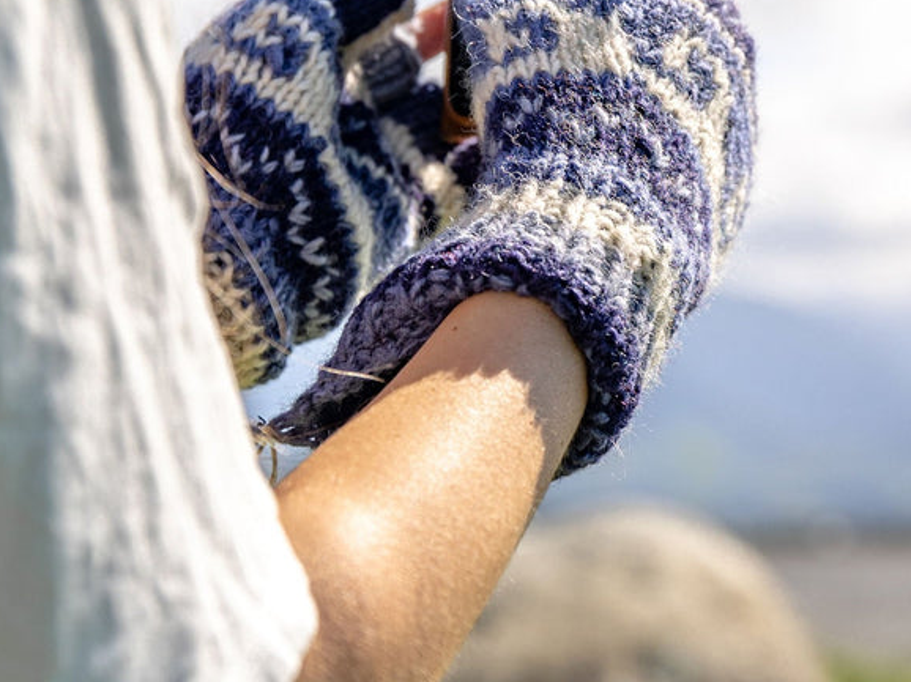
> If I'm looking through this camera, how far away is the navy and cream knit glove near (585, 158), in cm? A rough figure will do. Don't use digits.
Seventy-two centimetres.
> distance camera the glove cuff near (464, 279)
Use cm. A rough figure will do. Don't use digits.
Sixty-eight centimetres.
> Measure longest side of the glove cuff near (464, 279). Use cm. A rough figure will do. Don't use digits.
Ten centimetres.
